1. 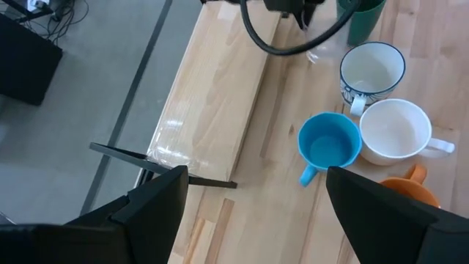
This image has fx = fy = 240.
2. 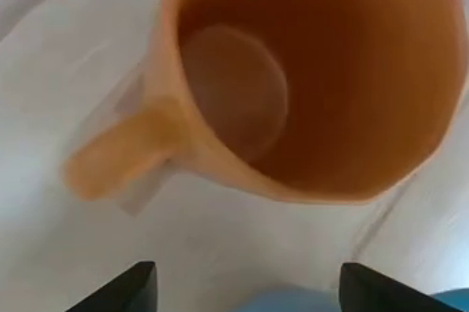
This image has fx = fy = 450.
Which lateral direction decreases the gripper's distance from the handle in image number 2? left
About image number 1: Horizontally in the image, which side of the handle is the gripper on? left
